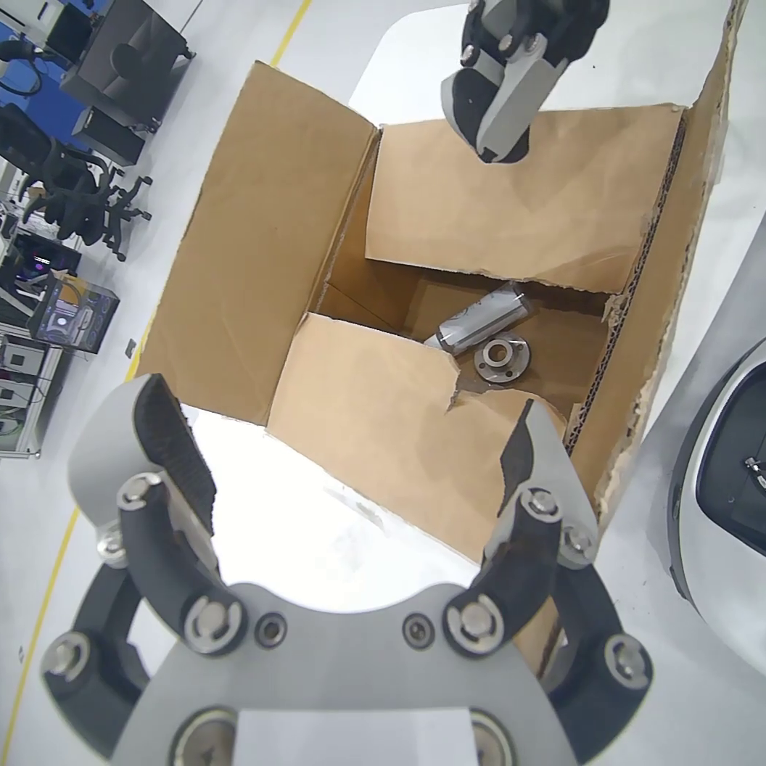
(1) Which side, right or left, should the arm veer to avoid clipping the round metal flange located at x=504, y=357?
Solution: Left
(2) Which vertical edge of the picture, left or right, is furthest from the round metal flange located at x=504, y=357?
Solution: Left
